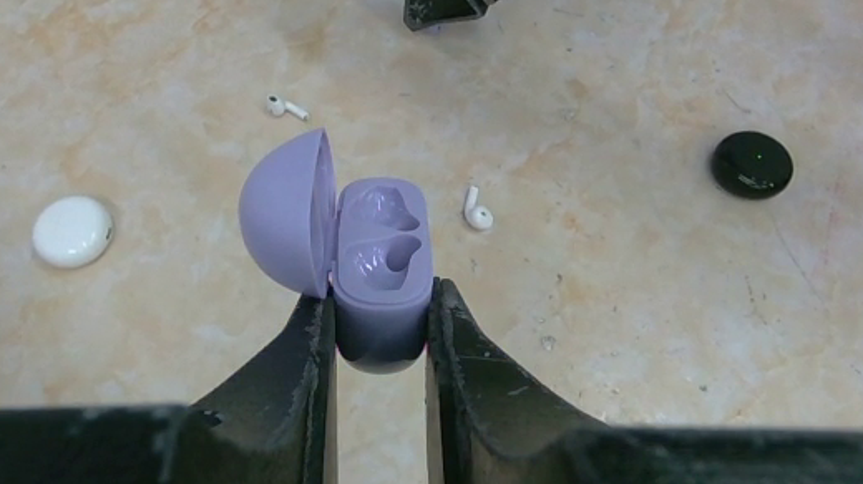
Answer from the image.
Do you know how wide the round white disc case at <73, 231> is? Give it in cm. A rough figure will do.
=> Approximately 5 cm
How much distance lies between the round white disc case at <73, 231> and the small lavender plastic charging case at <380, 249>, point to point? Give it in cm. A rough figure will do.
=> Approximately 34 cm
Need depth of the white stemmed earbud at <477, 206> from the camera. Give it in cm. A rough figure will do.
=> Approximately 43 cm
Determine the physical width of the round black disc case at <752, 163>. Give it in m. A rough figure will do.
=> Approximately 0.05 m
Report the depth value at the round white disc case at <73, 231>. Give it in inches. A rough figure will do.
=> Approximately 16 in
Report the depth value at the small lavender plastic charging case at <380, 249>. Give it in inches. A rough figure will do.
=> Approximately 5 in
